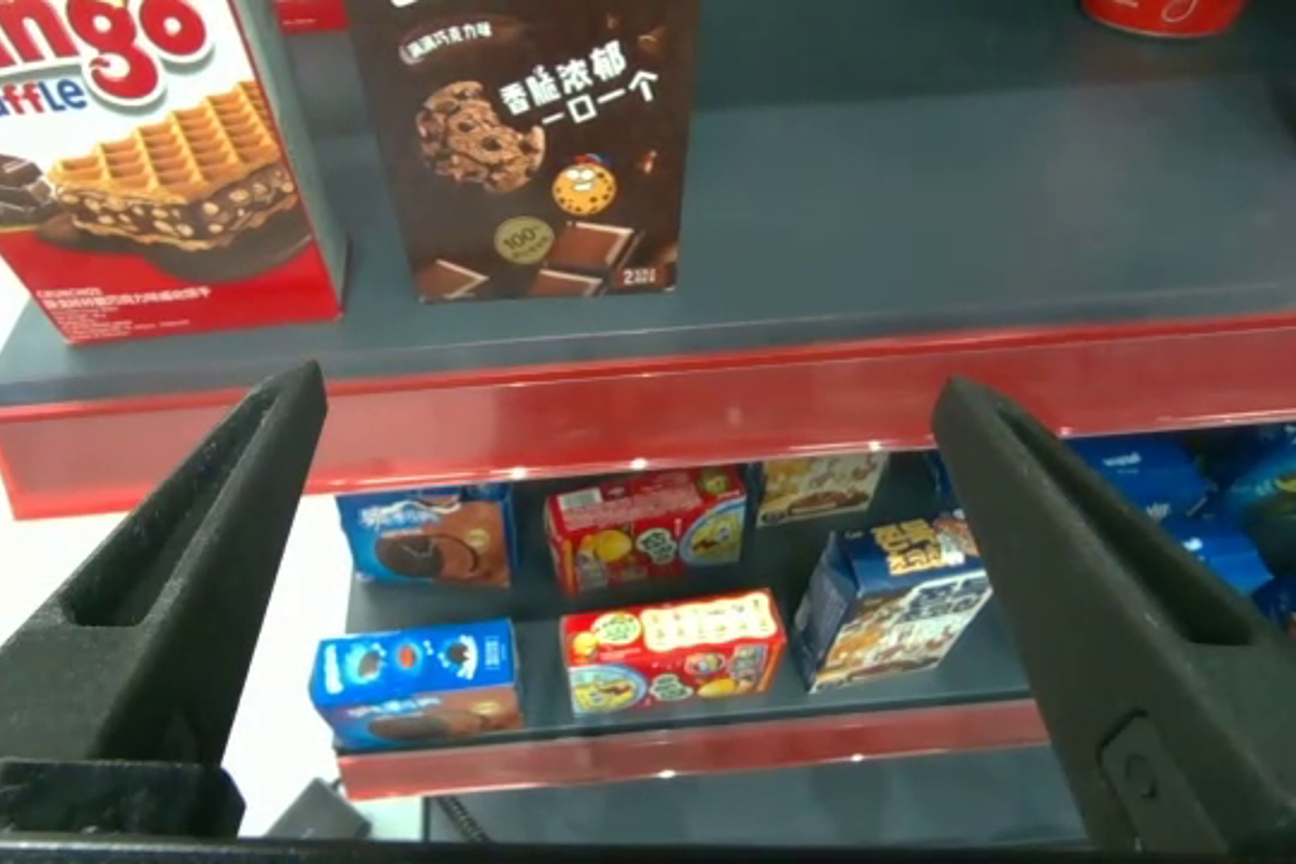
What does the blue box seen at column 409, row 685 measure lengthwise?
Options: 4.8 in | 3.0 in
4.8 in
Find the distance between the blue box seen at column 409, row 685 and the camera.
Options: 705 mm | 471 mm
471 mm
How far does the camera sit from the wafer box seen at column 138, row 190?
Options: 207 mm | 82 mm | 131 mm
207 mm
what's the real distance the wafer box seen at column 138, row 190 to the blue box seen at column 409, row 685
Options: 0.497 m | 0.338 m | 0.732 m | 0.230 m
0.338 m
